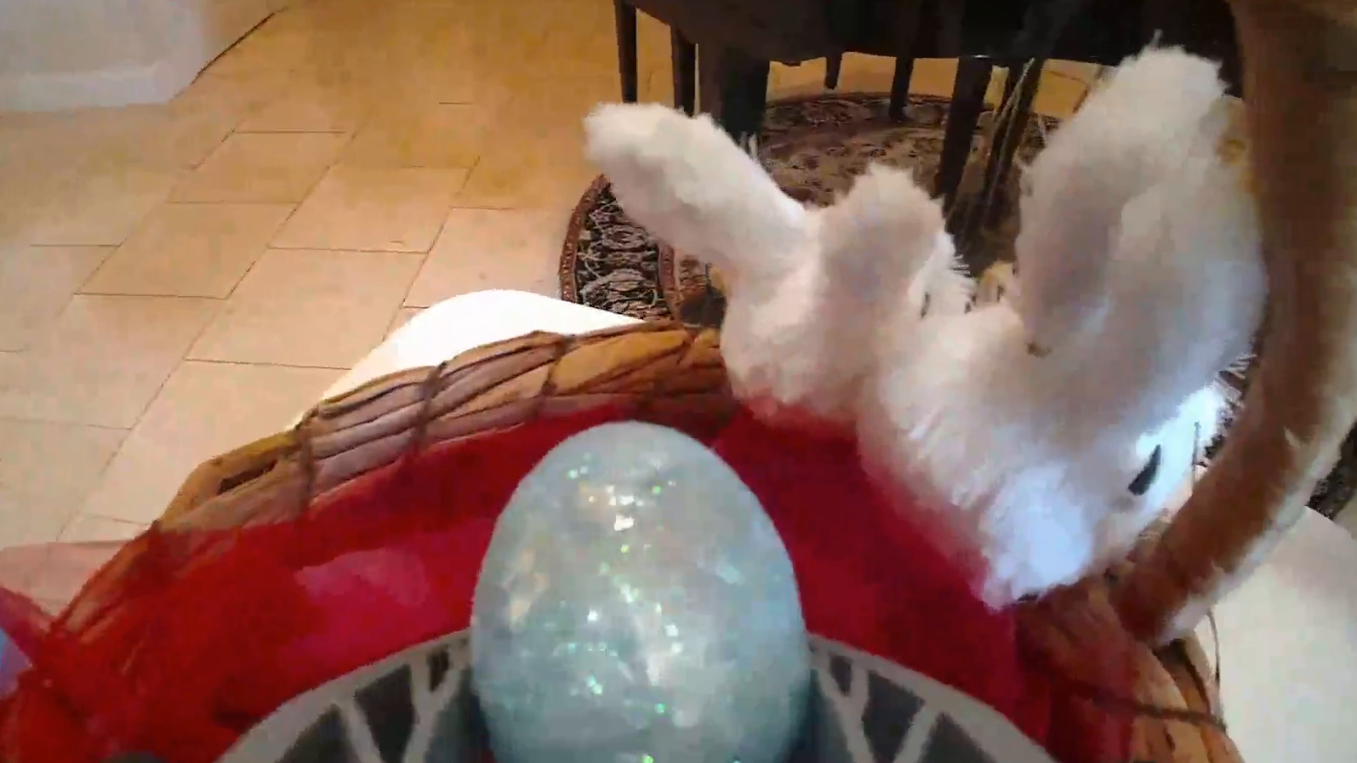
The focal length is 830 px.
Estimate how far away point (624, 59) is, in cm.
212.1
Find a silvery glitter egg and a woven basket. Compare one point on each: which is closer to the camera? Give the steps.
Silvery glitter egg: at (639, 653), depth ≈ 9.1 cm
Woven basket: at (662, 372), depth ≈ 20.0 cm
Compare the depths: 9.1 < 20.0
Closer: silvery glitter egg
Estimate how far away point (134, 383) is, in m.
1.568
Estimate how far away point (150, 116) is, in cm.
244.6
